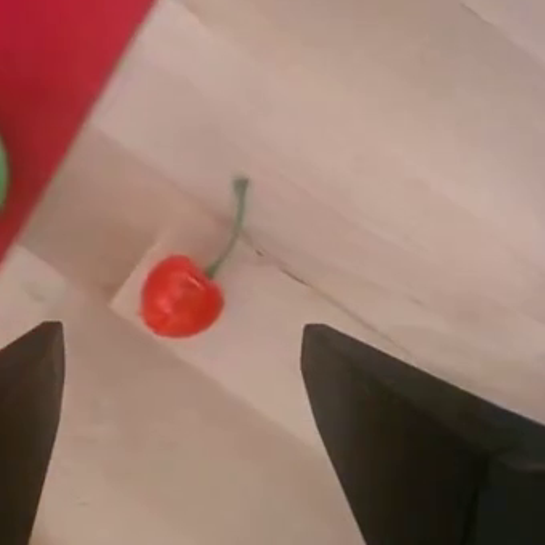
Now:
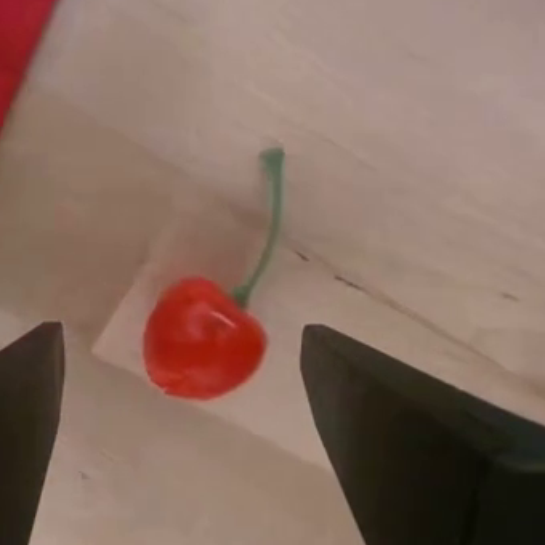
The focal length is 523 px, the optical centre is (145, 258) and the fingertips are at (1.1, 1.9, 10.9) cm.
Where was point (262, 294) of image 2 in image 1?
[229, 275]
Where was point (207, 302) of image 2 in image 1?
[187, 271]
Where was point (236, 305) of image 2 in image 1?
[206, 276]
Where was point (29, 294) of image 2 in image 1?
[71, 258]
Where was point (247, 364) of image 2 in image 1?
[208, 317]
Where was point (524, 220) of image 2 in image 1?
[427, 245]
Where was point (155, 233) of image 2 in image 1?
[158, 226]
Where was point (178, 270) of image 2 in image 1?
[171, 250]
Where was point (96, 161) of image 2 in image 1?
[124, 175]
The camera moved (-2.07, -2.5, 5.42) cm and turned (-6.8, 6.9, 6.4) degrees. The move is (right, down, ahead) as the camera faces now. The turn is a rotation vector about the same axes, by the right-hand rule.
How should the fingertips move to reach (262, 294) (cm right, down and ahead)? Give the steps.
Same point in image 1: (229, 275)
Lens distortion: small
Corrected for the turn = (229, 275) rotated by (6.8, -6.9, -6.4) degrees = (163, 207)
Parallax in x = 163 − 262 = -99 px
Pixels from centre = 163 − 145 = 18 px
Depth = (focal length × move right − pixels from centre × move ahead) / parallax = (523 × (-2.07) − 18 × 5.42) / (-99) = (-1082.61 − 97.56) / (-99) = -1180.17 / (-99) = 11.9 cm
Right of the camera = (x − centre x) × depth / focal length = (262 − 145) × 11.9 / 523 = 2.7 cm
Down from the camera = (y − centre y) × depth / focal length = (294 − 258) × 11.9 / 523 = 0.8 cm
Offset = (right, down, depth) − fingertips = (2.7, 0.8, 11.9) − (1.1, 1.9, 10.9) = (1.6, -1.1, 1.0) cm
Between the fingers? maybe
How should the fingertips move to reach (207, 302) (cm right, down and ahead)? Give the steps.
Same point in image 1: (187, 271)
Lens distortion: small
Corrected for the turn = (187, 271) rotated by (6.8, -6.9, -6.4) degrees = (122, 208)
Parallax in y = 208 − 302 = -94 px
Pixels from centre = 208 − 258 = -50 px
Depth = (focal length × move down − pixels from centre × move ahead) / parallax = (523 × (-2.5) − (-50) × 5.42) / (-94) = (-1307.5 − (-271)) / (-94) = -1036.5 / (-94) = 11.0 cm
Right of the camera = (x − centre x) × depth / focal length = (207 − 145) × 11.0 / 523 = 1.3 cm
Down from the camera = (y − centre y) × depth / focal length = (302 − 258) × 11.0 / 523 = 0.9 cm
Offset = (right, down, depth) − fingertips = (1.3, 0.9, 11.0) − (1.1, 1.9, 10.9) = (0.2, -1.0, 0.1) cm
Between the fingers? maybe
